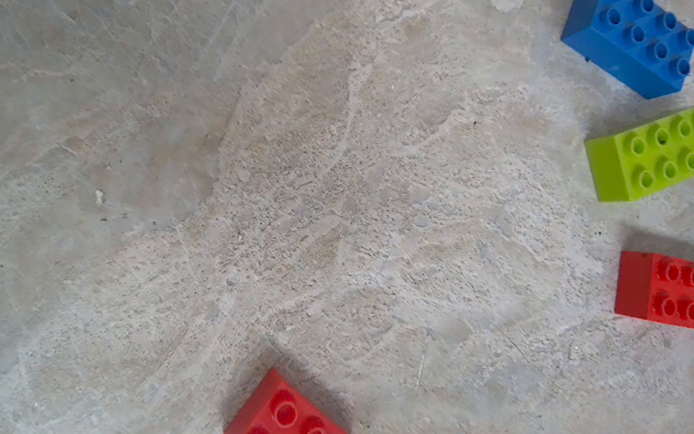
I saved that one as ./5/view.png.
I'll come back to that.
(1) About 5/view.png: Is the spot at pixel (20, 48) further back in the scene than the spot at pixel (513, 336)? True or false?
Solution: false
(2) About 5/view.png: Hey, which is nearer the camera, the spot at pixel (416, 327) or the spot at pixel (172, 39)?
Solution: the spot at pixel (172, 39)
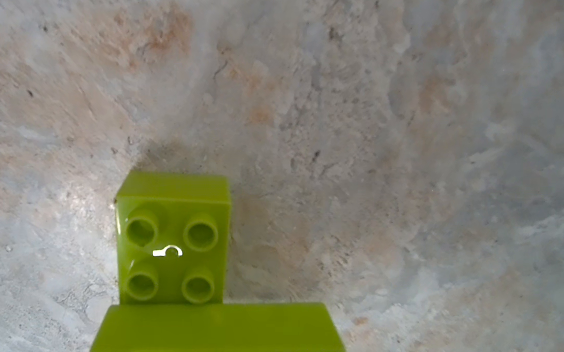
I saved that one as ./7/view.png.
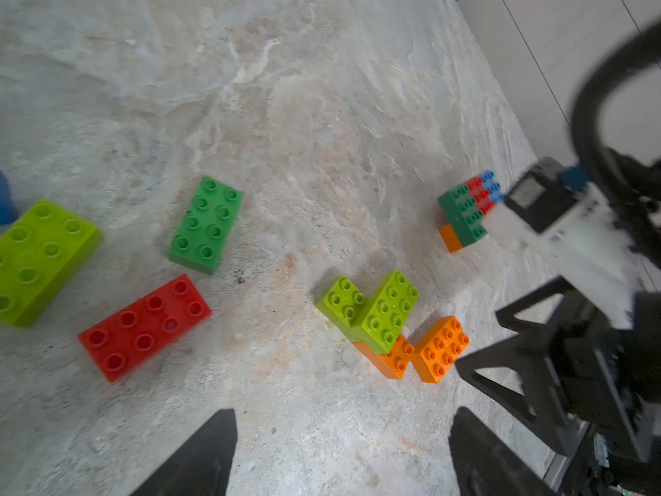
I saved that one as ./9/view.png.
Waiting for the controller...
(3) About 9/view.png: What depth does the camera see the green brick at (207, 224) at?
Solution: approx. 8.1 inches
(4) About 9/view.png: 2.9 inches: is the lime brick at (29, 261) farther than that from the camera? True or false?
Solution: true
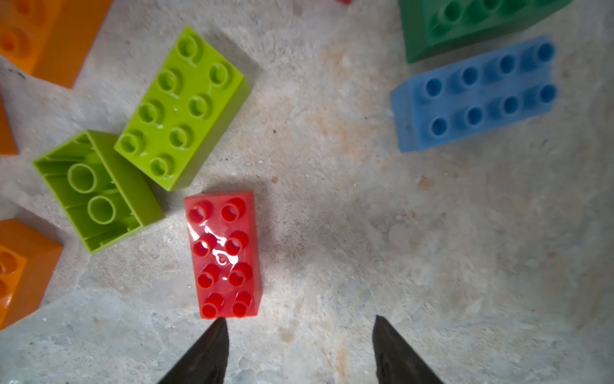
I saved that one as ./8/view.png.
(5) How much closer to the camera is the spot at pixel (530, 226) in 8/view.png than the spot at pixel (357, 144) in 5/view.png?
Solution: 3.4 inches
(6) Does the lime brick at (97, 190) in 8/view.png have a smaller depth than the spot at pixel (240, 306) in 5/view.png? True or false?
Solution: true
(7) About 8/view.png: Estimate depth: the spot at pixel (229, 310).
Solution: approx. 4.6 inches
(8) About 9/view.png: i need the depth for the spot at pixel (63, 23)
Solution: approx. 8.9 inches
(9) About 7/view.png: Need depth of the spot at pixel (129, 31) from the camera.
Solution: approx. 3.7 inches
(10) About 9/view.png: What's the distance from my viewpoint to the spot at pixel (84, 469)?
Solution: approx. 6.0 inches
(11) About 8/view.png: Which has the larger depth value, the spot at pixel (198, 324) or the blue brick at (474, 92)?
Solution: the spot at pixel (198, 324)
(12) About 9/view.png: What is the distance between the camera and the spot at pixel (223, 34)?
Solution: approx. 11.3 inches
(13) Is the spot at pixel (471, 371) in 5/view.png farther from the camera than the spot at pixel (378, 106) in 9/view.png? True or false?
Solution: false
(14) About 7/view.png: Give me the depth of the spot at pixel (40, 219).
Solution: approx. 4.1 inches
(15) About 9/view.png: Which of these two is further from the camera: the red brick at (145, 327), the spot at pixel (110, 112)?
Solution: the spot at pixel (110, 112)
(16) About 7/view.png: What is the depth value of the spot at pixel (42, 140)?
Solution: approx. 3.8 inches
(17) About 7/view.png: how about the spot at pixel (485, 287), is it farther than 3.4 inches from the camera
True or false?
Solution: true
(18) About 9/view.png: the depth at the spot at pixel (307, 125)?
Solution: approx. 11.7 inches
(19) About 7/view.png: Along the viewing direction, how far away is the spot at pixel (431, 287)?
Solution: approx. 5.6 inches
